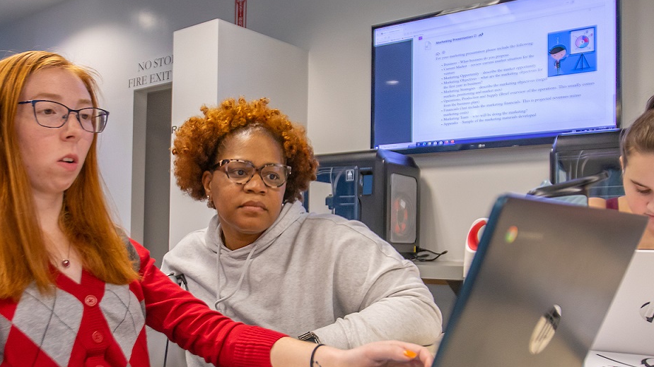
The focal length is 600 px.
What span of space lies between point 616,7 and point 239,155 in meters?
1.91

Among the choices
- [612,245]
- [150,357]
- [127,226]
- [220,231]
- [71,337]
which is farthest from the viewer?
[127,226]

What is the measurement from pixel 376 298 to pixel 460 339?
1.04 metres

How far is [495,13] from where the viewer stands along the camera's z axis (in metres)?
2.93

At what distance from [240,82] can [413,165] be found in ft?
3.42

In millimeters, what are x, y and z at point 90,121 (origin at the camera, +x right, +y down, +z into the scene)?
(-456, -117, 1135)

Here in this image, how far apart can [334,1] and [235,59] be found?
720mm

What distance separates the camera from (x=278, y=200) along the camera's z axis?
166cm

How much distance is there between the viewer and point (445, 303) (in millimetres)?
3063

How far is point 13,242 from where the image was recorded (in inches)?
38.3

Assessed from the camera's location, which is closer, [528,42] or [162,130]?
[528,42]

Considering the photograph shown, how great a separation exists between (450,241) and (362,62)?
44.2 inches

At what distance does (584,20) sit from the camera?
8.92 feet

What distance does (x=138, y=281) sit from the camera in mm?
1166

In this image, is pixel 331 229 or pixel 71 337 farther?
pixel 331 229

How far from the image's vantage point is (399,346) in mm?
851

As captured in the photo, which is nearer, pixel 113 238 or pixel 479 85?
pixel 113 238

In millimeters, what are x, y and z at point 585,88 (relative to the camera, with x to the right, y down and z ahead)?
(1124, -412, 2693)

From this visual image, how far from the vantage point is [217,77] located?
3190 mm

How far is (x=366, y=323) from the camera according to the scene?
128 cm

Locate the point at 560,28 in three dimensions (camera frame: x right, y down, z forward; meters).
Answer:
(1.04, -0.69, 2.77)

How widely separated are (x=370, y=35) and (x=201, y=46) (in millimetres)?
939

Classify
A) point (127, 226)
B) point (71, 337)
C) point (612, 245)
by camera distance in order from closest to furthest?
point (612, 245)
point (71, 337)
point (127, 226)
